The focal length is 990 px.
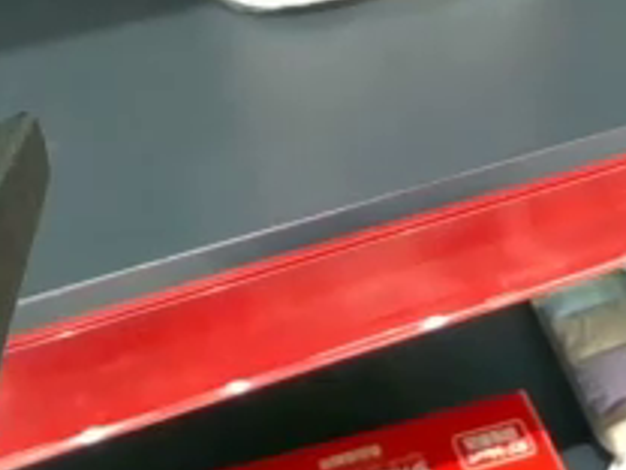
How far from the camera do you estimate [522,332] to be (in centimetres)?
82.7

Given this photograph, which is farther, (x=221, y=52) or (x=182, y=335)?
(x=221, y=52)

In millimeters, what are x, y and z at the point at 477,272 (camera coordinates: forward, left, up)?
(338, -56, -13)

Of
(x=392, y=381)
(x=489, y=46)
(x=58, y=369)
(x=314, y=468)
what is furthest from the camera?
(x=392, y=381)

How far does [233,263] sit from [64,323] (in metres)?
0.055

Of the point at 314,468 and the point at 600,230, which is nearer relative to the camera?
the point at 600,230

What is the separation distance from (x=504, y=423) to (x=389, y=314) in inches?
12.19

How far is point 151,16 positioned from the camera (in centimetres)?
41.1

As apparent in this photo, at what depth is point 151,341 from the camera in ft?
1.026

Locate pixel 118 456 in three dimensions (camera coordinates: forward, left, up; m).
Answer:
(0.775, 0.150, -0.171)

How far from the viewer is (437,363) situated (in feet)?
2.665

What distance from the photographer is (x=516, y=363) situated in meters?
0.806

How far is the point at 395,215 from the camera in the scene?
1.070 feet

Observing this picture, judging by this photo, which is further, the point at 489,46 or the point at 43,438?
the point at 489,46

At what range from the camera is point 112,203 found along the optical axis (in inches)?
13.04

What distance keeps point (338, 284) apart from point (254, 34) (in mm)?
128

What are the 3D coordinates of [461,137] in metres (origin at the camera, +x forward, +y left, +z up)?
(0.345, -0.052, 0.035)

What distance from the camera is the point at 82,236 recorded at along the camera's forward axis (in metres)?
0.321

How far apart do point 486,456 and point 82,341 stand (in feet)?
1.173

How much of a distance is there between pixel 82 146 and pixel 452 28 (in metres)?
0.154

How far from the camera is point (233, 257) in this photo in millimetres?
315

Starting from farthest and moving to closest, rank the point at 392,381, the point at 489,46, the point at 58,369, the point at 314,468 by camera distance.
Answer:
1. the point at 392,381
2. the point at 314,468
3. the point at 489,46
4. the point at 58,369

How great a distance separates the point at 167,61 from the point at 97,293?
11.9 centimetres
